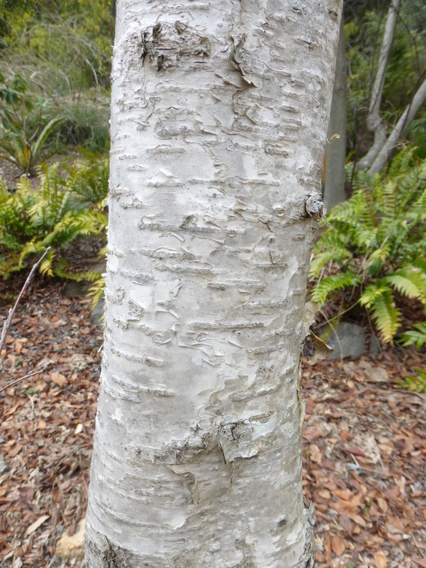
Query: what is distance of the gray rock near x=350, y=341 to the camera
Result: 134.3 cm.
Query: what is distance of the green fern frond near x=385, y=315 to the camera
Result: 121.2 cm.
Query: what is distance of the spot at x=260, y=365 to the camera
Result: 54.8 cm.
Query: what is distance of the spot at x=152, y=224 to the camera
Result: 52.0 cm.
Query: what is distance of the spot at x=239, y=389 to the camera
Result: 54.3 cm.
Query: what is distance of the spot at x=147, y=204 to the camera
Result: 52.0 cm.
